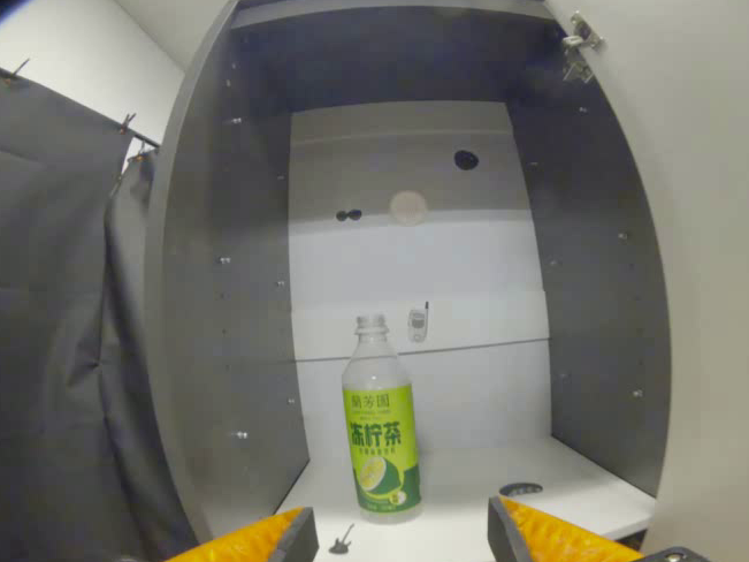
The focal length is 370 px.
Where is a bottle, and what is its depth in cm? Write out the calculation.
Pixel: (374, 380)
Edge pixels: (346, 421), (414, 415)
Size in the image = √((414 − 346)² + (421 − 415)²) = 68 px
Real size ≈ 6.1 cm
Distance from the camera = focal length × real size ÷ size in the image = 370 × 6.1 ÷ 68 = 33.2 cm
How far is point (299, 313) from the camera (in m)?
0.513
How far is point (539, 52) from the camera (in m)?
0.341
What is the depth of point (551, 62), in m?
0.325
